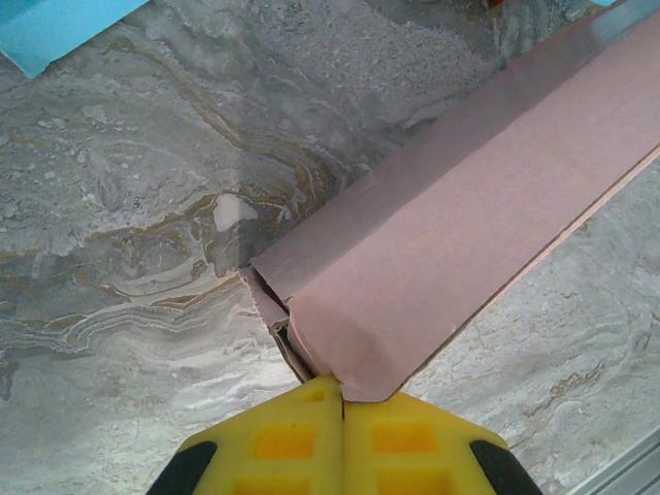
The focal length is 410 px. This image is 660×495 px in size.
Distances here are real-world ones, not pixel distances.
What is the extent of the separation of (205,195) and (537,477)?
30.4cm

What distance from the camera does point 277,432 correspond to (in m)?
0.071

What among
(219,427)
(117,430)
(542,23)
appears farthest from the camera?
(542,23)

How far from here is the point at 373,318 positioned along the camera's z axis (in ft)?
0.311

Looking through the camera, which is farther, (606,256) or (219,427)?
(606,256)

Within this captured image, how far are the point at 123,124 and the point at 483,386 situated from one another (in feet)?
0.863

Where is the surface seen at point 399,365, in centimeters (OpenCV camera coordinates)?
(1.4, 2.5, 8.7)

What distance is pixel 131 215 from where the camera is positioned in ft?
0.638

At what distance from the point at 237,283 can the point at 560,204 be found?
0.523ft

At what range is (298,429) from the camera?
7.0 centimetres

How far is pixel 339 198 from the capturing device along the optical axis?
0.200 m

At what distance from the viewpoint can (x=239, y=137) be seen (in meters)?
0.206

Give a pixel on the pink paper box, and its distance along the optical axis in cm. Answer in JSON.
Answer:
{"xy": [463, 237], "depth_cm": 10.0}

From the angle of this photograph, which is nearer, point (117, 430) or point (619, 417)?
point (117, 430)

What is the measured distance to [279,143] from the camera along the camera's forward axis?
8.37 inches

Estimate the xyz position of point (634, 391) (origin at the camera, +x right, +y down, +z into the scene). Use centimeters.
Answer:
(23.7, 11.3, 31.7)

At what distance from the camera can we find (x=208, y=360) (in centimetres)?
21.3
